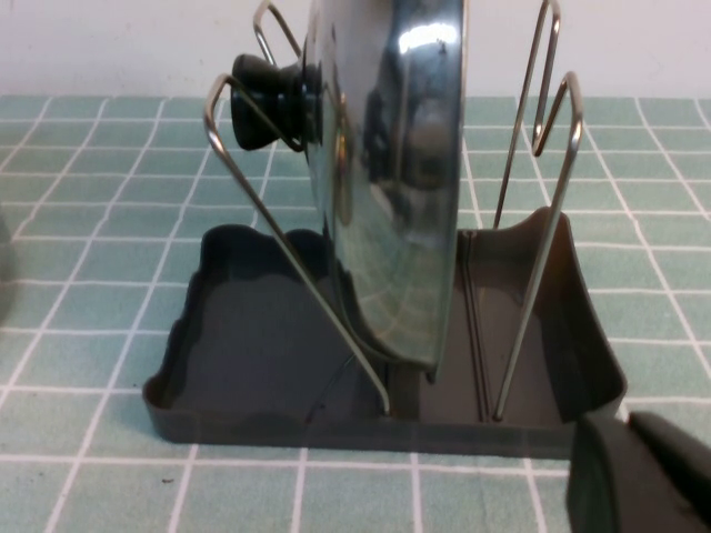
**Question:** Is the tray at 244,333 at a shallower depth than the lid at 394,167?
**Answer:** no

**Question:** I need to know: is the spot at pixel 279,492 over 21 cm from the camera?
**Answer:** yes

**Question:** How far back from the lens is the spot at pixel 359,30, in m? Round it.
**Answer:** Around 0.18 m.

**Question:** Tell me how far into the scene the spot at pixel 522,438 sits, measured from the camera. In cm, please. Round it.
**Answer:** Roughly 30 cm from the viewpoint.

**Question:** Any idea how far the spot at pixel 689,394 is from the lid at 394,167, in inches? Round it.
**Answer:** The distance is about 9 in.

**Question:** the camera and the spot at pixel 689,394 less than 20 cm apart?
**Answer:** no

